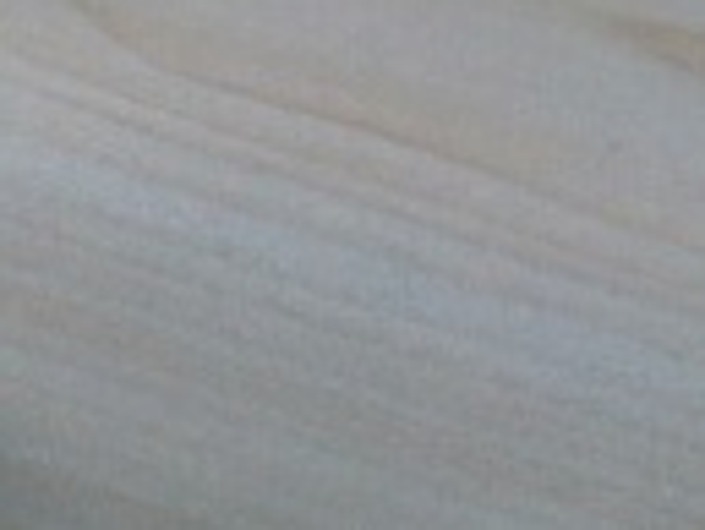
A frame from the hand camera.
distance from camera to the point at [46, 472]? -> 0.100m
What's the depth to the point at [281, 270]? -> 0.111m
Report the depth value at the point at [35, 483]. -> 0.100m
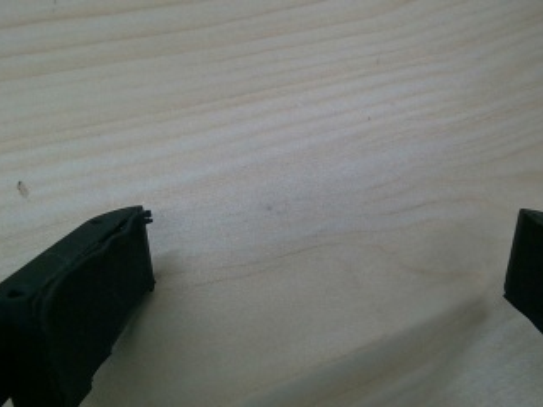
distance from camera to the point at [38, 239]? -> 0.106m
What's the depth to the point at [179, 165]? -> 0.116m
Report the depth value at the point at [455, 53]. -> 0.139m
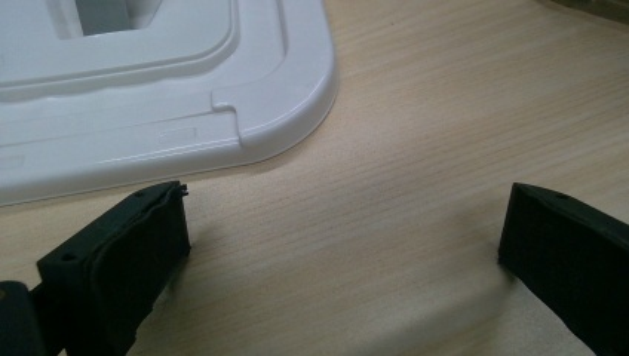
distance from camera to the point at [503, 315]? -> 0.093m
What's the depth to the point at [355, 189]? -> 0.109m
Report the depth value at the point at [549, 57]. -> 0.134m
